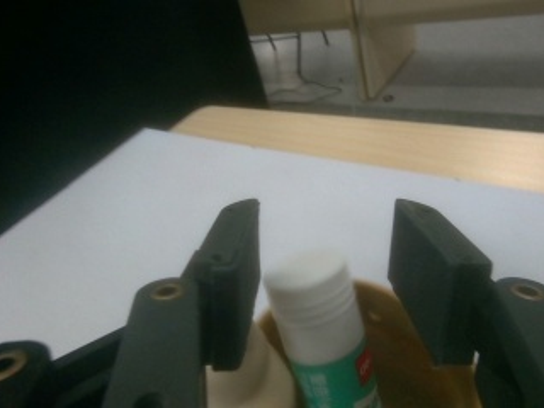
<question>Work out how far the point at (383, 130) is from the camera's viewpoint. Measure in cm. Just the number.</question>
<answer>36.9</answer>
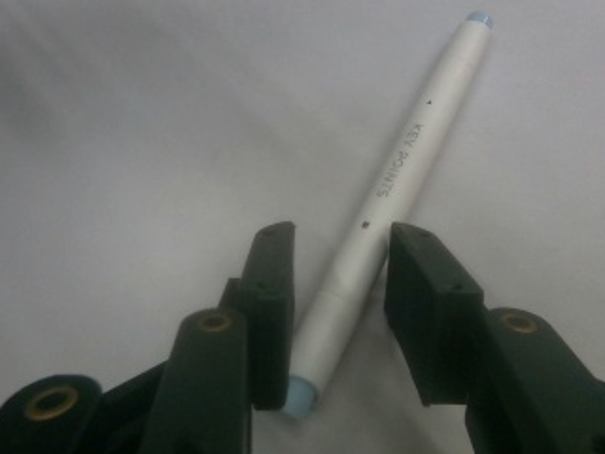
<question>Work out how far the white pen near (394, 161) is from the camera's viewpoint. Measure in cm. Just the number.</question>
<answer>12.1</answer>
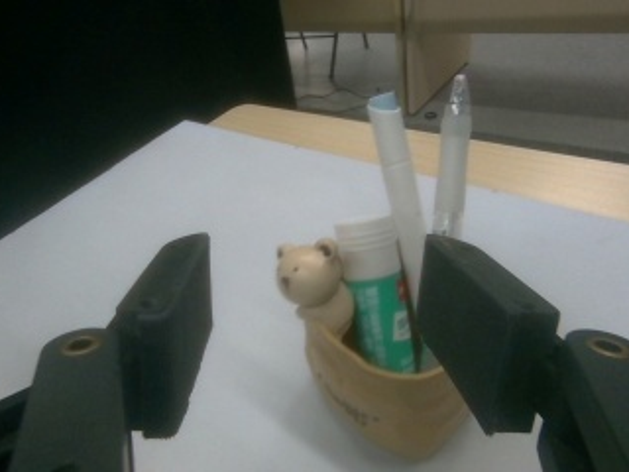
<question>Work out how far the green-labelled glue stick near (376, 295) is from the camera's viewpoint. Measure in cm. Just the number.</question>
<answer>18.2</answer>
